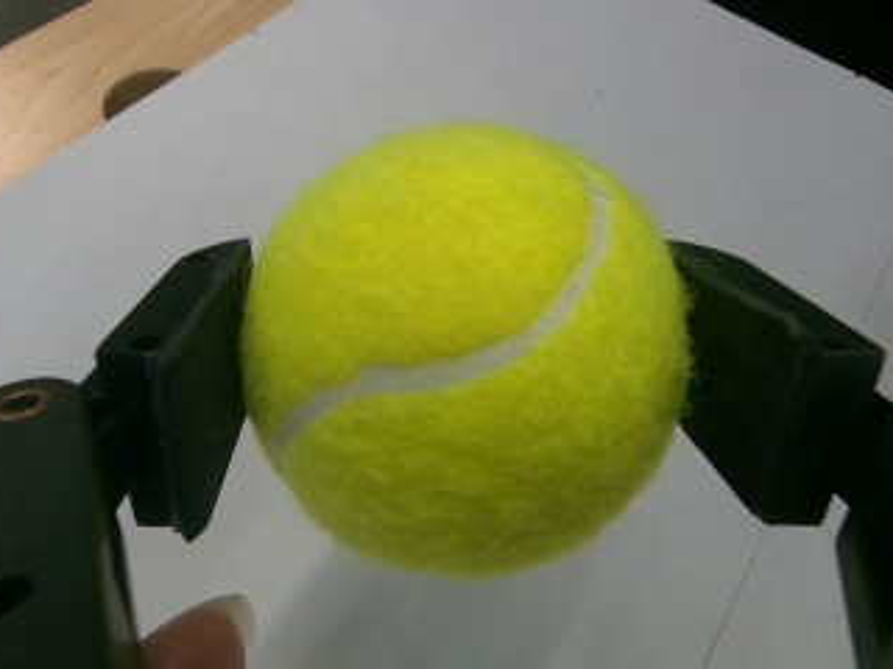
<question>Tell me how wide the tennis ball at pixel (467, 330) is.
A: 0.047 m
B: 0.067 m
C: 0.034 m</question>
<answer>B</answer>
